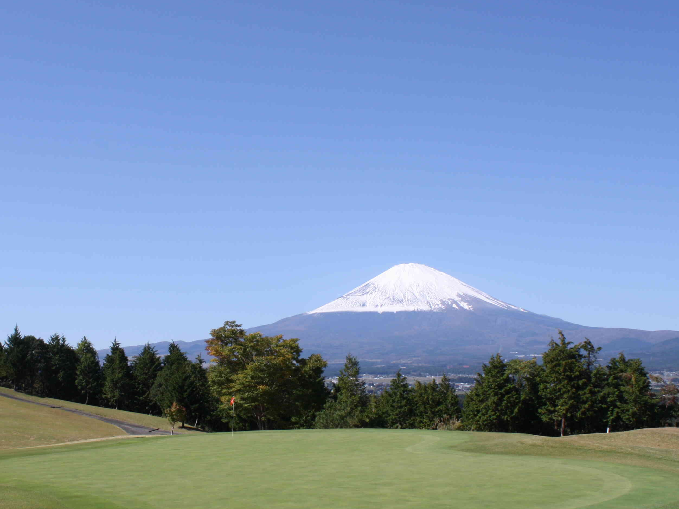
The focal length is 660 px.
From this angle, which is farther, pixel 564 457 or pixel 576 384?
pixel 576 384

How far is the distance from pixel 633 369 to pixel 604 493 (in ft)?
188

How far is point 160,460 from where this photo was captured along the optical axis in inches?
1044

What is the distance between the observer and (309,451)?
2966 cm

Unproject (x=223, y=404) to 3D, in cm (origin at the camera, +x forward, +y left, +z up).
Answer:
(7246, 1305, -1694)

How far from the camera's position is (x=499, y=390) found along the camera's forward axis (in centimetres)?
6934

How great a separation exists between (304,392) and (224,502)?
57358 mm

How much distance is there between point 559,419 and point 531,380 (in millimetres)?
5544

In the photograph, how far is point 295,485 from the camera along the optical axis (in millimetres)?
19635

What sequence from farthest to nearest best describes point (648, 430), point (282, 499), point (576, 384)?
point (576, 384) → point (648, 430) → point (282, 499)

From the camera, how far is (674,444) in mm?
29729

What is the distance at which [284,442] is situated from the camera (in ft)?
111

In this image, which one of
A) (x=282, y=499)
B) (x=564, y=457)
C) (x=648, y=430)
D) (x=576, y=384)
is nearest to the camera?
(x=282, y=499)

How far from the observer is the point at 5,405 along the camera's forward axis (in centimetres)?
5974

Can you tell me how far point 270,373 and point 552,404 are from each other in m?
28.9

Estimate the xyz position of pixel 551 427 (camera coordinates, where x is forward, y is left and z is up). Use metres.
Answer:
(71.55, -22.04, -18.34)

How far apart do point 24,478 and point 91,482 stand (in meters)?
2.77

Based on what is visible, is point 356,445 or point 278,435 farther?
point 278,435

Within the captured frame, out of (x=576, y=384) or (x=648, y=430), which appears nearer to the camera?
(x=648, y=430)

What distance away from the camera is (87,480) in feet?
67.7

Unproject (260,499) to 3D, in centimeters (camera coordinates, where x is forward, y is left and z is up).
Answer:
(1725, 211, -655)

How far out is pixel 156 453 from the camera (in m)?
29.8

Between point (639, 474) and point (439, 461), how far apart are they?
22.0ft
